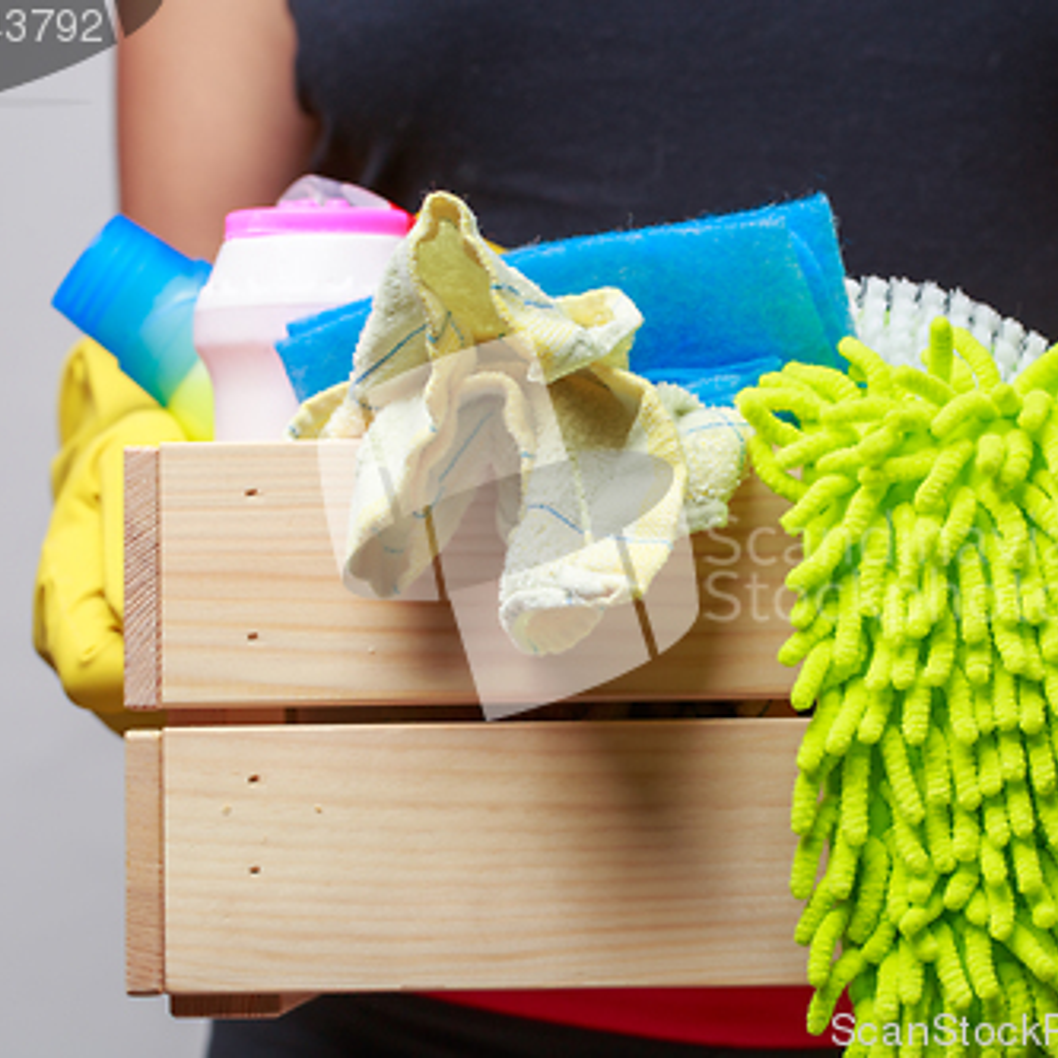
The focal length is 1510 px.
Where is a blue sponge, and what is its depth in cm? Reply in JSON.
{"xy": [678, 297], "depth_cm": 48.6}
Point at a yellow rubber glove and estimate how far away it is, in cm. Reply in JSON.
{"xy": [93, 532], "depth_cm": 63.6}
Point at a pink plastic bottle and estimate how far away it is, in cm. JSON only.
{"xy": [284, 290], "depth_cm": 50.5}
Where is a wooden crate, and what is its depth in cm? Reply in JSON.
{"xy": [576, 821], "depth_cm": 48.8}
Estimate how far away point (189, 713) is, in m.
0.500
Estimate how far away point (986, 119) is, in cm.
70.5
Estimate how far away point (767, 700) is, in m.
0.494
